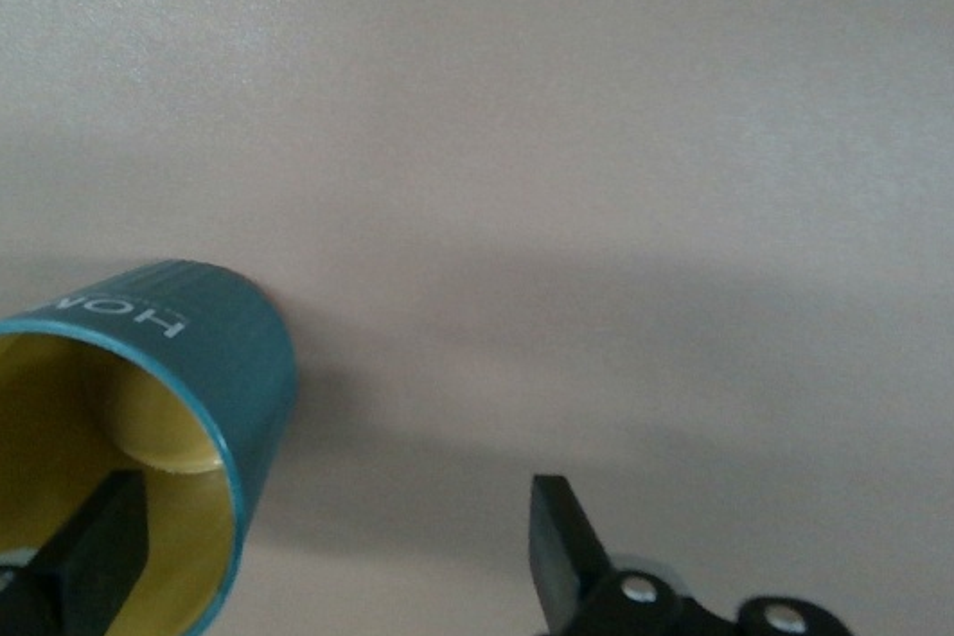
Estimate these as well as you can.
The cup at 81,451 lies to the gripper's left.
Measured along the approach axis, the fingertips are short of the cup at 81,451 by 57 mm.
